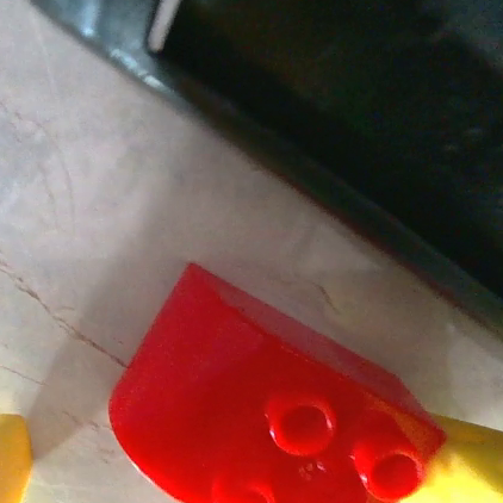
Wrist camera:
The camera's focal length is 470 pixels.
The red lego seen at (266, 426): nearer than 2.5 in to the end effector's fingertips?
yep
